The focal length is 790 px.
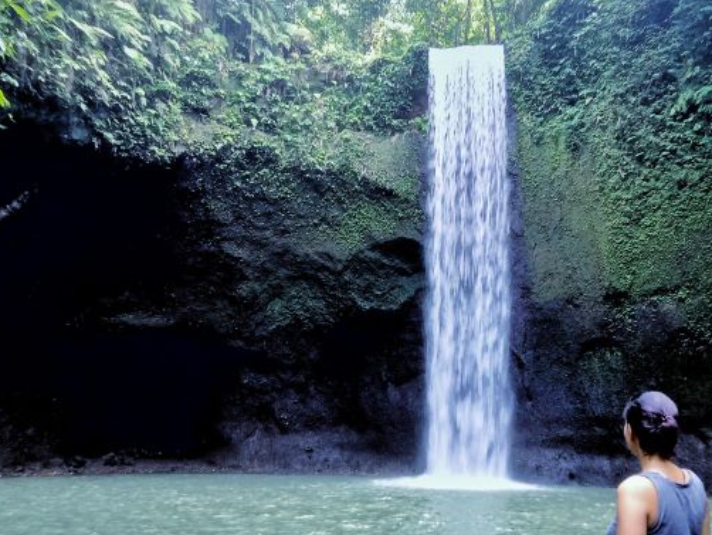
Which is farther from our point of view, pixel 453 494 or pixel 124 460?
pixel 124 460

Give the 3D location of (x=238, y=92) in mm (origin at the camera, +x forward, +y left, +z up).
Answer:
(16276, 2345, 3519)

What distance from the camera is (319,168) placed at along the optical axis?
51.4ft

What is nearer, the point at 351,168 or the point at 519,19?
the point at 351,168

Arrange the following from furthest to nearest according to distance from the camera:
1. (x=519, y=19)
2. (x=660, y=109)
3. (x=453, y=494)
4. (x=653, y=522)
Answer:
(x=519, y=19)
(x=660, y=109)
(x=453, y=494)
(x=653, y=522)

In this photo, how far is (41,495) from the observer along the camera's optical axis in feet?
36.8

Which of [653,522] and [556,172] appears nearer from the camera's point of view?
[653,522]

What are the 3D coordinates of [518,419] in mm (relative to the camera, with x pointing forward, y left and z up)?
(13853, -2885, -2695)

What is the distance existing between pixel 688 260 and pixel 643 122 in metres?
2.85

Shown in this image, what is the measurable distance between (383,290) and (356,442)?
2.98m

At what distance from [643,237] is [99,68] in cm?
978

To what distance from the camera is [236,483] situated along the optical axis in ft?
42.8

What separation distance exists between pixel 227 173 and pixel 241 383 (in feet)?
13.4

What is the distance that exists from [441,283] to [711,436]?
554 centimetres

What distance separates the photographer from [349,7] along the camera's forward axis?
2380 centimetres

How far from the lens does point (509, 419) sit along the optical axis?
1396cm

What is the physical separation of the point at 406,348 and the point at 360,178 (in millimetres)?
3442

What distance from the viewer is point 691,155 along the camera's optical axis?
1277 centimetres

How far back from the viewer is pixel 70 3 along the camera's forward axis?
1433 centimetres

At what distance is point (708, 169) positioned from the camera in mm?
12432

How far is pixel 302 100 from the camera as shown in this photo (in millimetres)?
16838

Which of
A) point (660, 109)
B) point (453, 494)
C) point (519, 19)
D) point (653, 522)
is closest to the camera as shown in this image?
point (653, 522)

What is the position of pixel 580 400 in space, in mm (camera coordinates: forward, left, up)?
(13145, -3805, -2256)
